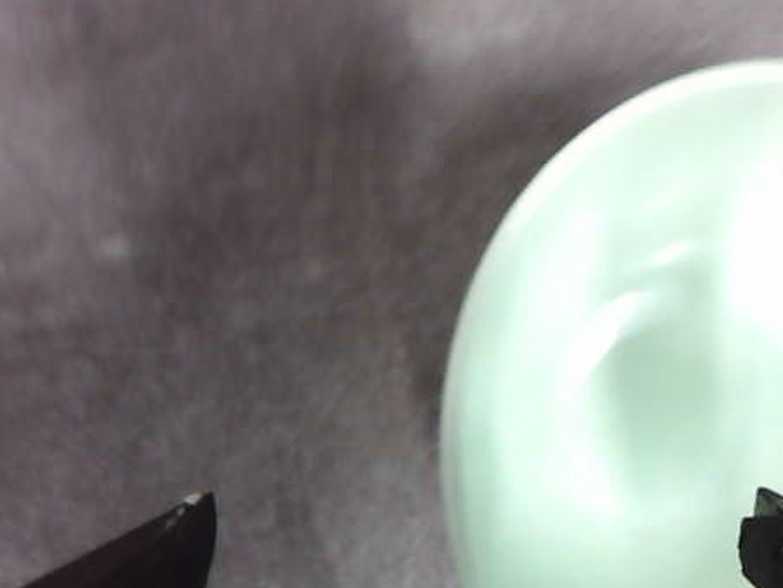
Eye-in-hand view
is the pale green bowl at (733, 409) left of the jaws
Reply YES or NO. NO
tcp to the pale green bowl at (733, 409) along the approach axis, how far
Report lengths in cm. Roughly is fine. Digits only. 7
